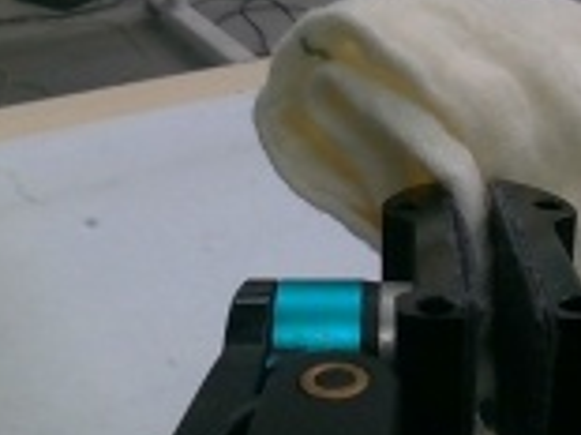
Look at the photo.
The surface at (444, 125) sits thirteen centimetres from the camera.
Seen from the camera, the surface at (549, 331) lies at a depth of eight centimetres.
By my estimate, the surface at (241, 391) is eight centimetres from the camera.
Of the pair the surface at (133, 54) and the surface at (159, 170), the one farther out is the surface at (133, 54).
The surface at (466, 125) is at a depth of thirteen centimetres.
The surface at (534, 290) lies at roughly eight centimetres from the camera.
